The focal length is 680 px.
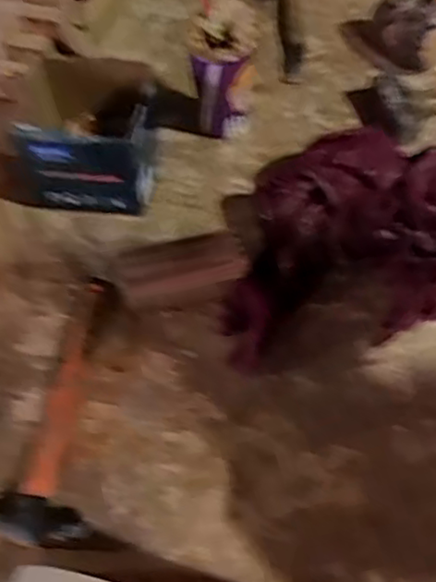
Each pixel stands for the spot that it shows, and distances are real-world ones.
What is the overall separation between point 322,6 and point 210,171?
0.425 m

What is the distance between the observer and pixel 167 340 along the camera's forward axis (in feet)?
2.281

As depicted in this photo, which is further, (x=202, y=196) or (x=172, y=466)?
(x=202, y=196)

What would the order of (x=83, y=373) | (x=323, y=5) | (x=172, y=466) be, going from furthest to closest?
(x=323, y=5) > (x=83, y=373) > (x=172, y=466)

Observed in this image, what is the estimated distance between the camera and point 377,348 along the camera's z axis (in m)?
0.681

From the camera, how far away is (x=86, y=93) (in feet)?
2.712

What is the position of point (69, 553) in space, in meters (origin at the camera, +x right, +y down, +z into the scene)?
(-0.123, 0.218, 0.554)

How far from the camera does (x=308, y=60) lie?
1.006m

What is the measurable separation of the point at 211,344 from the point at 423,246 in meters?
0.244

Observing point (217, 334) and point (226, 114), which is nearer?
point (217, 334)

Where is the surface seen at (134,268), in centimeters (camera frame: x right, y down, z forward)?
(-8.2, -2.2, 67.3)

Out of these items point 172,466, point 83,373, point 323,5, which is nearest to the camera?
point 172,466

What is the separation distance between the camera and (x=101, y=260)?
0.752m

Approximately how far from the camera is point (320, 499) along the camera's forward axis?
58.9 centimetres

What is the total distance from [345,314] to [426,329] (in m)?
0.084

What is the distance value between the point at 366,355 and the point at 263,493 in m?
0.181

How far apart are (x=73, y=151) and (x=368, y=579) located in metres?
0.506

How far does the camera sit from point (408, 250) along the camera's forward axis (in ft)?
2.320

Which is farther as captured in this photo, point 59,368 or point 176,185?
point 176,185

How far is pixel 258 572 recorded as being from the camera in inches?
21.64

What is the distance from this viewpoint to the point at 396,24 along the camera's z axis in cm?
97.3

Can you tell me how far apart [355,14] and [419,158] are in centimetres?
41.0

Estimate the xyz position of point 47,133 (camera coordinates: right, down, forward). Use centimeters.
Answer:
(-17.4, -16.0, 70.6)
